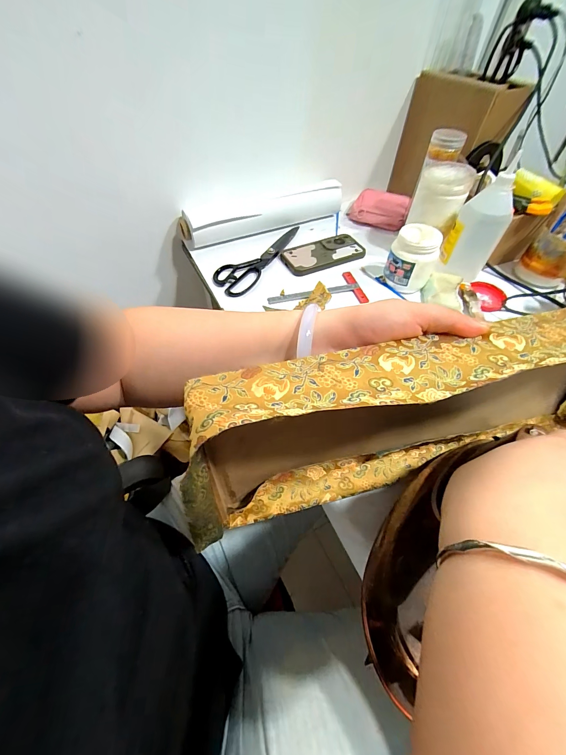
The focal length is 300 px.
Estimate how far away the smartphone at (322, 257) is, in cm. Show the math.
Opposite edges: (285, 266), (361, 245)
Real size across the line of sight ≈ 15.8 cm
Size in pixels = sqrt((361 - 285)^2 + (266 - 245)^2) = 79 px
Depth = focal length * real size / size in pixels = 300 * 15.8 / 79 = 60.0 cm
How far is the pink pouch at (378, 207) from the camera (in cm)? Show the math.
Opposite edges: (351, 203), (406, 216)
Real size across the line of sight ≈ 13.2 cm
Size in pixels = sqrt((406 - 351)^2 + (216 - 203)^2) = 57 px
Depth = focal length * real size / size in pixels = 300 * 13.2 / 57 = 69.5 cm
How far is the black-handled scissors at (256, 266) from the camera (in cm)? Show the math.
Opposite edges: (212, 278), (297, 232)
Real size across the line of sight ≈ 19.3 cm
Size in pixels = sqrt((297 - 212)^2 + (278 - 232)^2) = 97 px
Depth = focal length * real size / size in pixels = 300 * 19.3 / 97 = 59.7 cm
